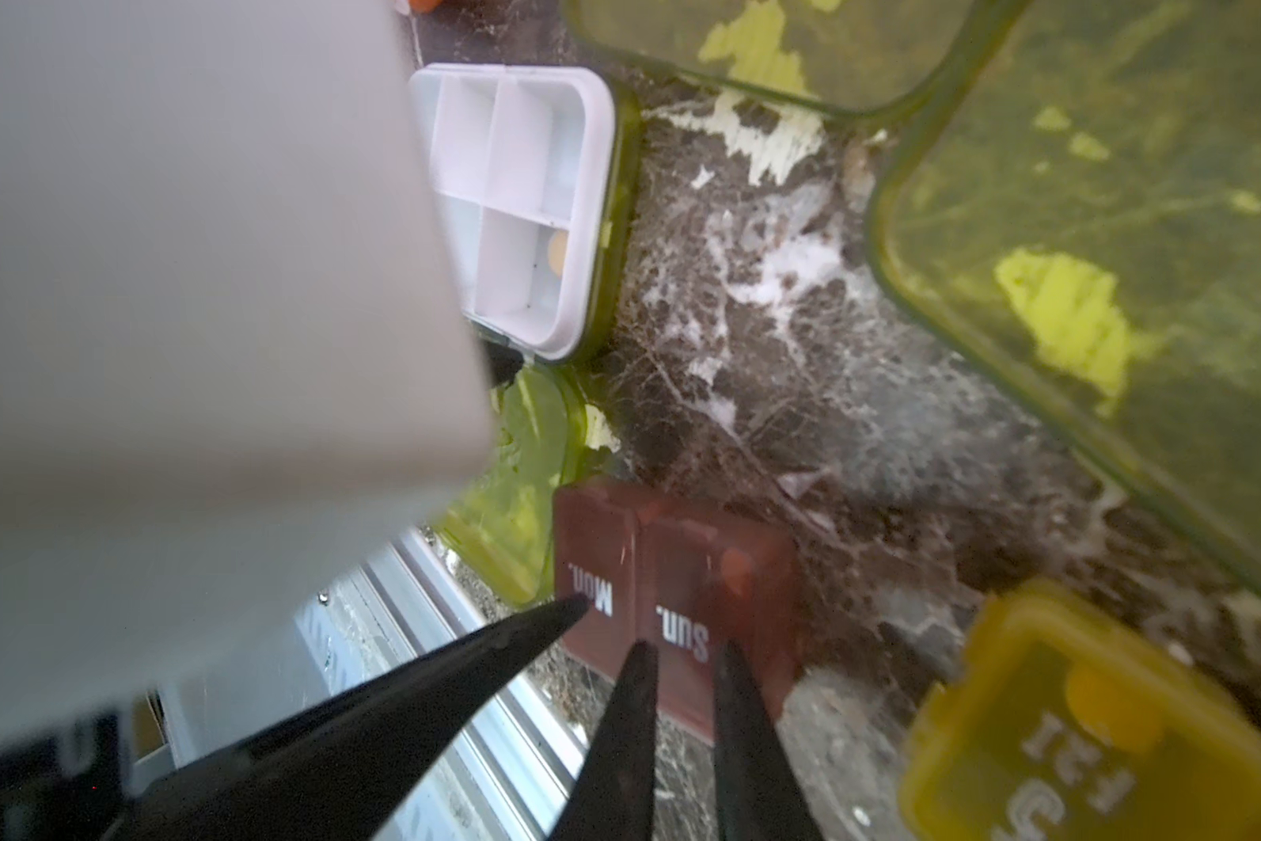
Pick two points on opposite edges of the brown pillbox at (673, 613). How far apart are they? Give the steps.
Real span ≈ 5.6 cm
Endpoints: (556, 578), (795, 650)
Span in pixels = sqrt((795 - 556)^2 + (650 - 578)^2) = 250 px
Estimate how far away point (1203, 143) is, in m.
0.07
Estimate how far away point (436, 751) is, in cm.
8.8
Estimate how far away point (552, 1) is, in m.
0.15
